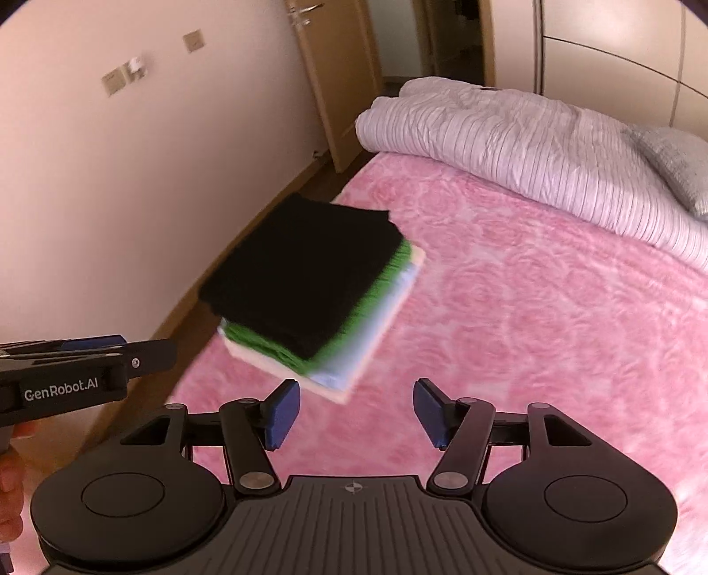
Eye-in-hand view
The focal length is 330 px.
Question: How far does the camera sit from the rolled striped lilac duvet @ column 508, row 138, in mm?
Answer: Approx. 614 millimetres

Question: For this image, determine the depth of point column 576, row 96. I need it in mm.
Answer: Approx. 1275 millimetres

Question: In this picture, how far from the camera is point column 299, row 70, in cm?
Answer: Approx. 152 centimetres

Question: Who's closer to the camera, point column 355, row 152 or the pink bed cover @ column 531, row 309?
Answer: The pink bed cover @ column 531, row 309

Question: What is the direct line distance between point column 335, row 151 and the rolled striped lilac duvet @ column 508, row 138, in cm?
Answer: Approx. 146 centimetres

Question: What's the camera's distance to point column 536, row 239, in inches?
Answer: Approx. 24 inches

